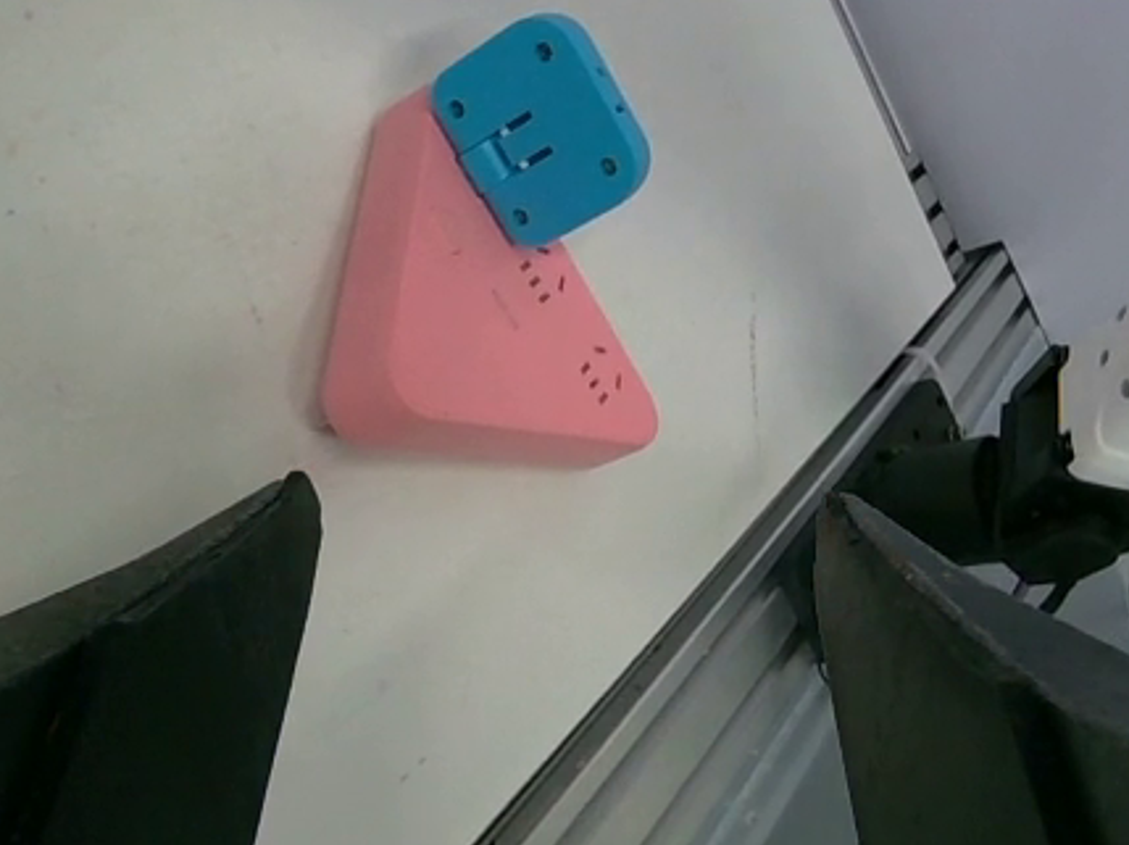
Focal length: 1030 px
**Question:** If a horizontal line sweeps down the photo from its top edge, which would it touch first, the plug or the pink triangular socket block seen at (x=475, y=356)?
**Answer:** The plug

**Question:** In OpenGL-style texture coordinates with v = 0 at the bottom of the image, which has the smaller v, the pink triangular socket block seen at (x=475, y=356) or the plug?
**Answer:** The pink triangular socket block

